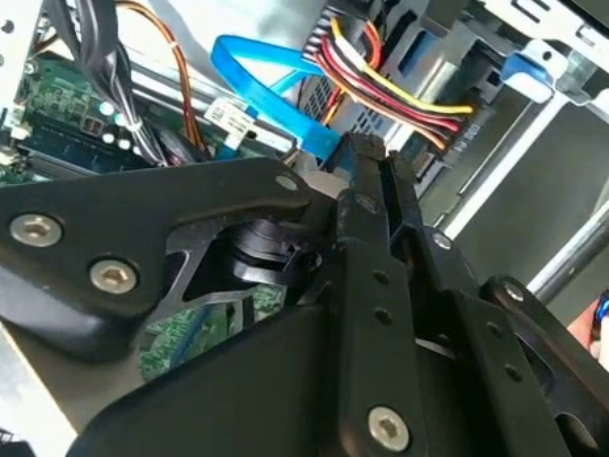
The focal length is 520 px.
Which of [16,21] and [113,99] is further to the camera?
[113,99]

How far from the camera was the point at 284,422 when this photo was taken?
0.218 feet

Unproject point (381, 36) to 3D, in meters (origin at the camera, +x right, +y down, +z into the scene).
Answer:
(0.036, -0.089, 0.236)

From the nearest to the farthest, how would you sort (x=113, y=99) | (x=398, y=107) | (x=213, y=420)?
(x=213, y=420) → (x=398, y=107) → (x=113, y=99)

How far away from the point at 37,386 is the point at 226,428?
0.077ft

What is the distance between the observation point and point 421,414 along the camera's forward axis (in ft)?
0.222

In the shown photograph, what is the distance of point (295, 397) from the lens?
0.071m

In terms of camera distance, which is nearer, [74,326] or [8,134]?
[74,326]

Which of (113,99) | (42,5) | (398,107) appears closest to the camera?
(42,5)

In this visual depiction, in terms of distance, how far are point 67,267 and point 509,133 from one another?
0.517ft

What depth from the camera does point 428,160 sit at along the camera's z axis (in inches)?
7.22

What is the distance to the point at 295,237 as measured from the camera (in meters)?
0.112

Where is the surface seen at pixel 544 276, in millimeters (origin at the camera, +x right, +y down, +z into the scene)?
(96, 19, 203)

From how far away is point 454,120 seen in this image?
0.555 ft

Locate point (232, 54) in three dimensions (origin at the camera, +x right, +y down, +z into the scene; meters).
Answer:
(-0.025, -0.062, 0.186)

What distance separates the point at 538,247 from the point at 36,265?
197mm

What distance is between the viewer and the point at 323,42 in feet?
0.571

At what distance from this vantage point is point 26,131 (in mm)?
283

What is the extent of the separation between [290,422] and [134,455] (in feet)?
0.064

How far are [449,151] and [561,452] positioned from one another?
115 mm

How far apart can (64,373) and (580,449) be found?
0.287 feet

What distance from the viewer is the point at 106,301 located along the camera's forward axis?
0.222 ft

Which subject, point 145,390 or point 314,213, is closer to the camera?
point 145,390
